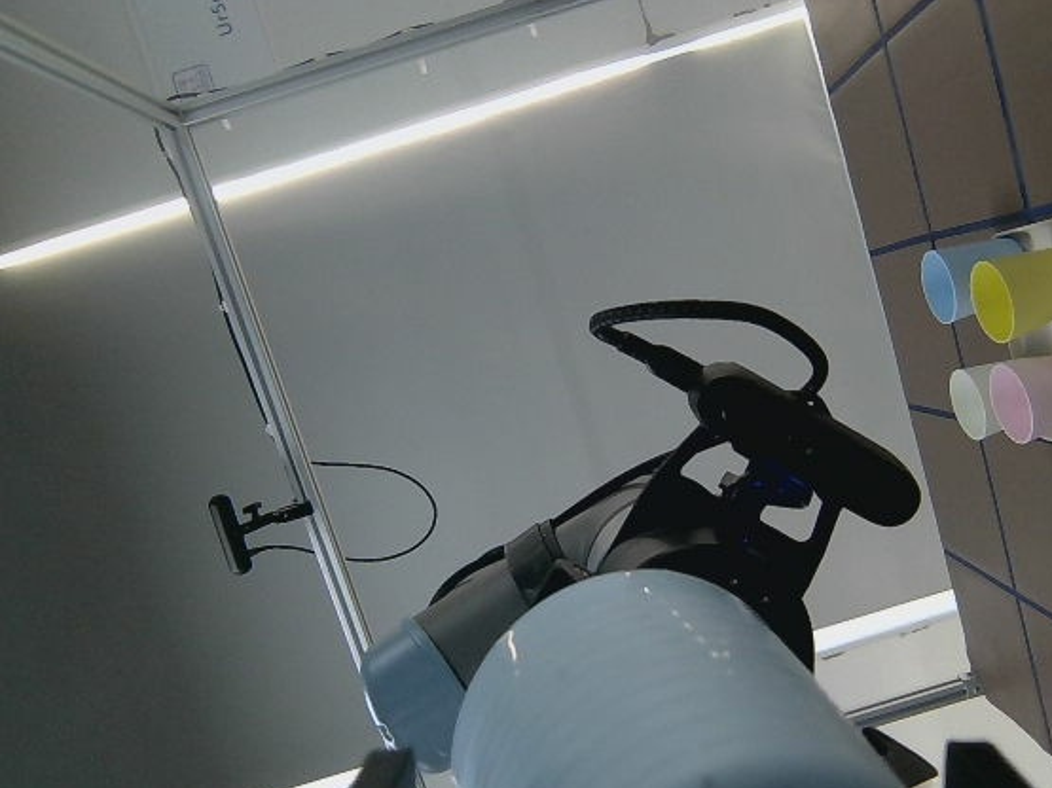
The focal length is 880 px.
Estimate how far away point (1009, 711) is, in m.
1.304
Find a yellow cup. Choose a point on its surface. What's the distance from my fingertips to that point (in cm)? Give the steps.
Where the fingertips would meet: at (675, 768), depth: about 16.0 cm
Yellow cup: at (1026, 290), depth: about 75.7 cm
Ahead = object depth - fingertip depth = 75.7 - 16.0 = 59.7 cm
Right of the fingertips: about 34.6 cm
Down from the fingertips: about -19.6 cm
Straight-line distance = sqrt(ahead^2 + right^2 + down^2) = sqrt(59.7^2 + 34.6^2 + (-19.6)^2) = 71.7 cm
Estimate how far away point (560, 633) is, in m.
0.179
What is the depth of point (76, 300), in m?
2.413
